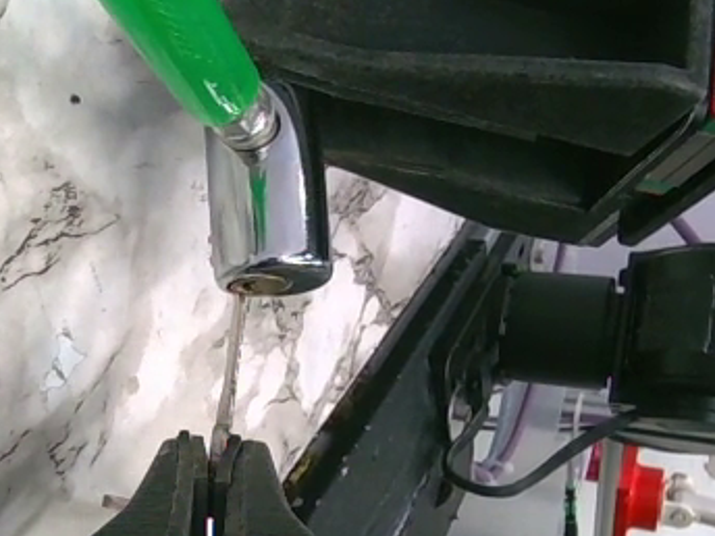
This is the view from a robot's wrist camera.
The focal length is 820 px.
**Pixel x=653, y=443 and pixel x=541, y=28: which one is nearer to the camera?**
Pixel x=541, y=28

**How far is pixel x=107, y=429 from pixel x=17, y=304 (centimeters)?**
~3.9 centimeters

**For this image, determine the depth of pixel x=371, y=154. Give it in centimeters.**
~17.2 centimeters

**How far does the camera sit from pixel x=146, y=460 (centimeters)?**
~17.9 centimeters

